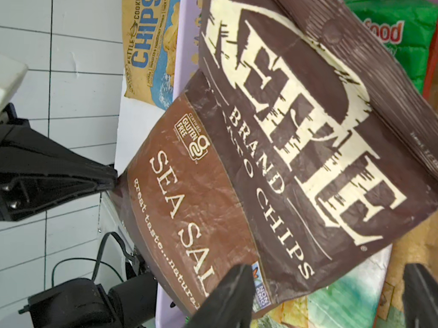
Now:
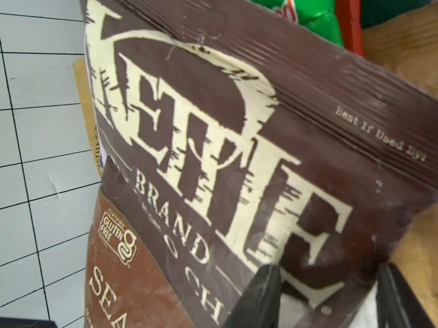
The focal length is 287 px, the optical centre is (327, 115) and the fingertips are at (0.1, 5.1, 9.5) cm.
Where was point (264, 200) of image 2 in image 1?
[344, 173]
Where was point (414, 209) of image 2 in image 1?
out of view
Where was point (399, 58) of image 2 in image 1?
out of view
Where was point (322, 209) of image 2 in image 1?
[385, 192]
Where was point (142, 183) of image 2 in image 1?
[237, 118]
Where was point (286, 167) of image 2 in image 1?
[368, 158]
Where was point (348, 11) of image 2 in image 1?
[434, 45]
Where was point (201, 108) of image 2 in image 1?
[311, 94]
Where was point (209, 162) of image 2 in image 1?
[305, 132]
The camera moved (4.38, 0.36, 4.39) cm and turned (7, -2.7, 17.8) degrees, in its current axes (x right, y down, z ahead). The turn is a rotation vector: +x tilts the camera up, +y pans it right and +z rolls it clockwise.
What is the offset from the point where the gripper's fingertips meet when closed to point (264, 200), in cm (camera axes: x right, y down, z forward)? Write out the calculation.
Match in image 1: (344, 173)
Lens distortion: small
Without the rotation = (344, 173) rotated by (-7, 2.7, -17.8) degrees = (381, 200)
Shift in x = 381 - 264 = 117 px
Pixels from centre = 381 - 327 = 54 px
Depth = (focal length × move right - pixels from centre × move ahead) / shift = (287 × 4.38 - 54 × 4.39) / 117 = (1257.06 - 237.06) / 117 = 1020 / 117 = 8.7 cm
Right of the camera ≈ -1.9 cm
Down from the camera ≈ 2.4 cm
Offset = (right, down, depth) - fingertips = (-1.9, 2.4, 8.7) - (0.1, 5.1, 9.5) = (-2.0, -2.7, -0.8) cm
Between the fingers? no
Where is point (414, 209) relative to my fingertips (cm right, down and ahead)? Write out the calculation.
Match in image 1: out of view, so can't triangulate
Estimated depth ≈ 8.3 cm
Right of the camera ≈ 2.5 cm
Down from the camera ≈ 2.5 cm
Offset = (right, down, depth) - fingertips = (2.5, 2.5, 8.3) - (0.1, 5.1, 9.5) = (2.4, -2.6, -1.2) cm
Between the fingers? no
